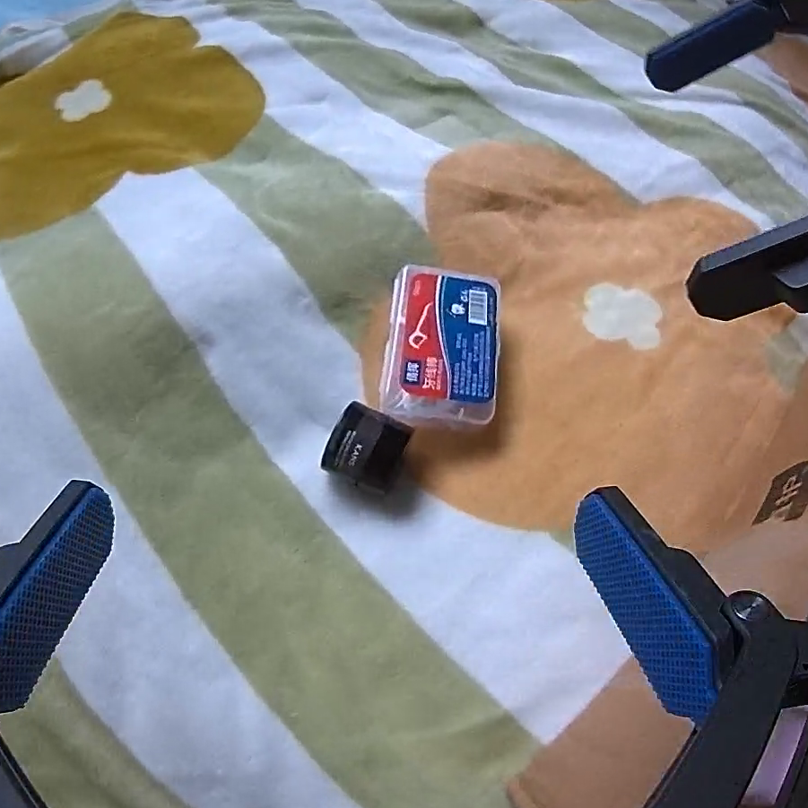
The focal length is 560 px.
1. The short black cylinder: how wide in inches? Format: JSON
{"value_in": 1.3}
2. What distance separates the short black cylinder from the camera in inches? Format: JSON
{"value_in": 9.1}
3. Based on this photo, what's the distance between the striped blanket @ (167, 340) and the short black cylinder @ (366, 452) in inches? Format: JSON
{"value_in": 4.4}
